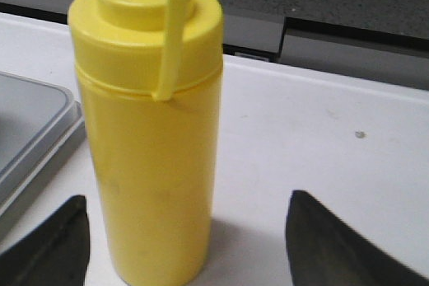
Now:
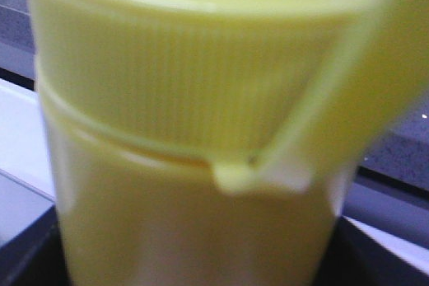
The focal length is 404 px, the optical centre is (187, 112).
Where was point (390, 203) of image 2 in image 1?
[319, 46]
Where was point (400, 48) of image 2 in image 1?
out of view
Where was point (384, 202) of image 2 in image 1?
[315, 46]
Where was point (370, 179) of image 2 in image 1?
[301, 29]
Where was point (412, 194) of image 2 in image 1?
[335, 35]
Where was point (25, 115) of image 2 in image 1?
out of view
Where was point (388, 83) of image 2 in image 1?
out of view
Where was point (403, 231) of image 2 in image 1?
[332, 67]
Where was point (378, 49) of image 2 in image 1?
out of view
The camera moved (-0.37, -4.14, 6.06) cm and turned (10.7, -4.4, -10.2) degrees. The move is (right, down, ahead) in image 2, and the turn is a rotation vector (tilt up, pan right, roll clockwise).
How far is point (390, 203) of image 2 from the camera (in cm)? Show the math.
Same point in image 1: (319, 46)
Lens distortion: small
With the camera's turn undone = (319, 46) rotated by (-10.7, 4.4, 10.2) degrees = (356, 149)
Shift in y = 149 - 203 = -54 px
Pixels from centre = 149 - 112 = 37 px
Depth = (focal length × move down - pixels from centre × move ahead) / shift = (404 × (-4.14) - 37 × 6.06) / (-54) = (-1672.56 - 224.22) / (-54) = -1896.78 / (-54) = 35.1 cm
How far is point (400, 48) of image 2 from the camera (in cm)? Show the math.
Same point in image 1: out of view, so can't triangulate
Estimated depth ≈ 5.6 cm
